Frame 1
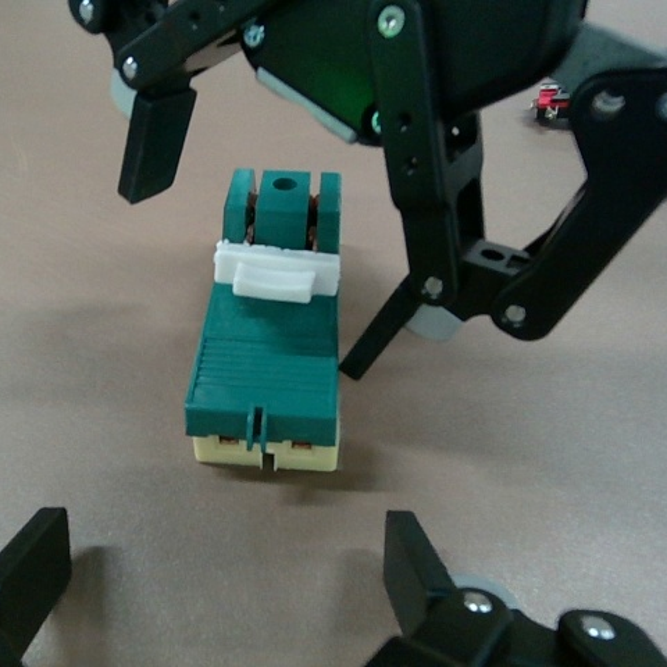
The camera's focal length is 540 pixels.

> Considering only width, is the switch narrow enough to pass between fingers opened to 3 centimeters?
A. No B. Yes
A
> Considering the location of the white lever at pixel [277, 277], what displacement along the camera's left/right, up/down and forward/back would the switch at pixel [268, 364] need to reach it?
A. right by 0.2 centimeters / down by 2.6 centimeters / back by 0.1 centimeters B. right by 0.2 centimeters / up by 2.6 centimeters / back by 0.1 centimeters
B
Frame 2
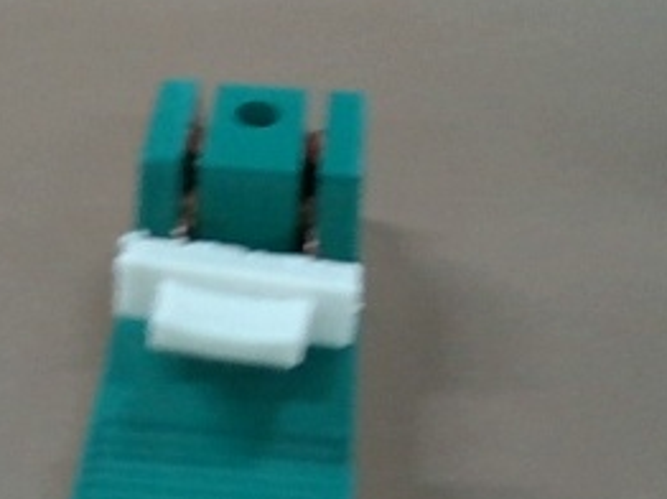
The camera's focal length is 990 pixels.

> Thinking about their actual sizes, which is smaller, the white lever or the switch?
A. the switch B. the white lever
B
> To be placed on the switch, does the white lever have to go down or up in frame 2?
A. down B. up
A
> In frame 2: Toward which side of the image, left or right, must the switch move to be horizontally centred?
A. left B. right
B
